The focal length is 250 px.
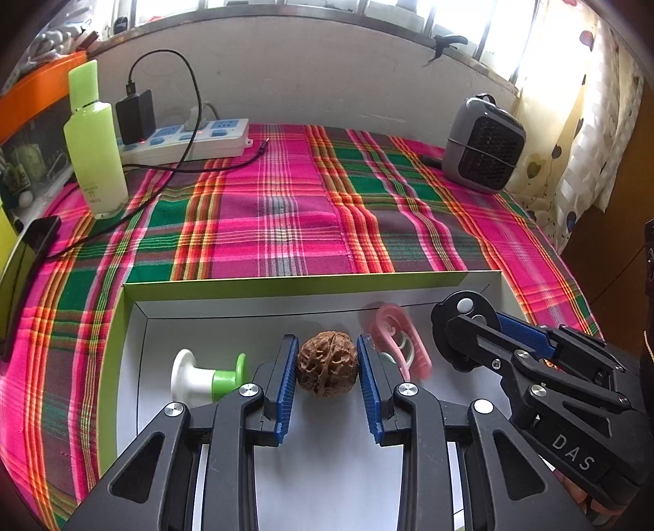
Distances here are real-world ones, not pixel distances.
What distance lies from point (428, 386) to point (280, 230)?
151mm

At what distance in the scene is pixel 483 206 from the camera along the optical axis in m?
0.29

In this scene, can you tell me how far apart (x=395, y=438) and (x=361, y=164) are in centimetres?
29.1

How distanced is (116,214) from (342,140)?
0.31 m

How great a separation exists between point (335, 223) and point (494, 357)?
0.493ft

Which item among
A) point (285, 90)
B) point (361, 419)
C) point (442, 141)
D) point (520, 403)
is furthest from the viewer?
point (442, 141)

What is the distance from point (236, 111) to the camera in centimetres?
36.4

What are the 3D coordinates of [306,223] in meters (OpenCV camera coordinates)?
(-0.016, -0.043, 0.197)

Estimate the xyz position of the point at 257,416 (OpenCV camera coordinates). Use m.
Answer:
(-0.022, 0.045, 0.071)

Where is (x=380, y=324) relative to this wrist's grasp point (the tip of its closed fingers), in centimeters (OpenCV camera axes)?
(2.9, -1.0, 0.1)

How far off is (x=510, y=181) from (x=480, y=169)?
35.6cm

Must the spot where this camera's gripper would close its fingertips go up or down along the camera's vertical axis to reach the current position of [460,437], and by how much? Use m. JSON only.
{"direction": "down", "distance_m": 0.017}

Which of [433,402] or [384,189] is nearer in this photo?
[433,402]

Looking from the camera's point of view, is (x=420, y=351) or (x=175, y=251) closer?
(x=420, y=351)

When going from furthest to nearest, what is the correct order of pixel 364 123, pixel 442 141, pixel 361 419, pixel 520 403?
pixel 442 141 > pixel 364 123 > pixel 361 419 > pixel 520 403

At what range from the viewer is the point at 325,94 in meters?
0.38

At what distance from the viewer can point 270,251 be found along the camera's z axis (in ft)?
0.57

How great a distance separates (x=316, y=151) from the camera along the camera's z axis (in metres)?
0.29

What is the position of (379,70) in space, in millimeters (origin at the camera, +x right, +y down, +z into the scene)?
(99, -388, 345)

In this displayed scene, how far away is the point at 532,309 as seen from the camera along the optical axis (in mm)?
186

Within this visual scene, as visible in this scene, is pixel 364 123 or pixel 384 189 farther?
pixel 364 123

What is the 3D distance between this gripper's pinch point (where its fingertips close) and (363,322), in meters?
0.03

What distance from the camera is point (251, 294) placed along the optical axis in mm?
124

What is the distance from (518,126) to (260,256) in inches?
14.49

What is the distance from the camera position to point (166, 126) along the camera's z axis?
338mm

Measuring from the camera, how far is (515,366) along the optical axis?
0.08 meters

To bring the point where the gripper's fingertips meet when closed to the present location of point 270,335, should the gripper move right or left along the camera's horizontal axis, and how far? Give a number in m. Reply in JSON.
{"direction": "left", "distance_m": 0.031}
